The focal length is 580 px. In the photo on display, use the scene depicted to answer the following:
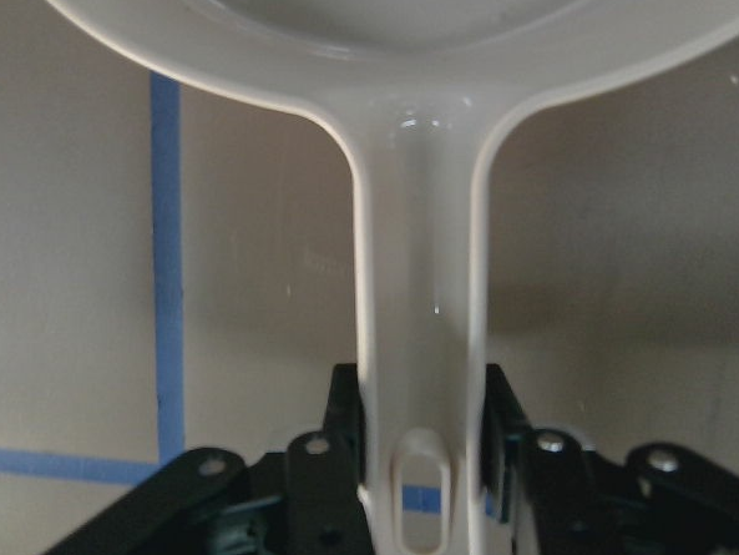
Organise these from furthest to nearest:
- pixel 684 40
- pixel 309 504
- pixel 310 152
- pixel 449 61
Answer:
1. pixel 310 152
2. pixel 449 61
3. pixel 684 40
4. pixel 309 504

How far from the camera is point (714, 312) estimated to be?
18.7 cm

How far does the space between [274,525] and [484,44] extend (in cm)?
14.2

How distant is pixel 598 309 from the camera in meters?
0.189

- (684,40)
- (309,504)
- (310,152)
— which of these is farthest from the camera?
(310,152)

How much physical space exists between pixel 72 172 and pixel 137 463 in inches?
4.09

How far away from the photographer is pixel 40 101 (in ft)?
0.623

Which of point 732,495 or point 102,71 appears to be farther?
point 102,71

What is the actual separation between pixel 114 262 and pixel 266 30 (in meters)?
0.092

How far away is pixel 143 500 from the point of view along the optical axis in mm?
96

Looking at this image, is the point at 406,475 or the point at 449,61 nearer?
the point at 449,61

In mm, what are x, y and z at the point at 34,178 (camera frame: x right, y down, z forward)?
(-112, -33, 195)

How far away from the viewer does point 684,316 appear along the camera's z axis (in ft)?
0.615

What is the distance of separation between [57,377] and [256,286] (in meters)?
0.080

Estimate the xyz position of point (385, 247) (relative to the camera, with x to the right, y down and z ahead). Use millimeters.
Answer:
(4, -7, 145)

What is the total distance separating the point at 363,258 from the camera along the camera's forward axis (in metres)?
0.143

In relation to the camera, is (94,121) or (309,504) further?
(94,121)

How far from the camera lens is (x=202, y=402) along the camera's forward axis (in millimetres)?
205

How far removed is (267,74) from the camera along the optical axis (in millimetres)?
150

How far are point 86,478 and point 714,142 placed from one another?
24.1 centimetres

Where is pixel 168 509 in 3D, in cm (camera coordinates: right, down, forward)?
(-3.2, 3.7, 9.4)

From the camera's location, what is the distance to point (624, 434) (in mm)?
196

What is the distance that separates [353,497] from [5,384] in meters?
0.175
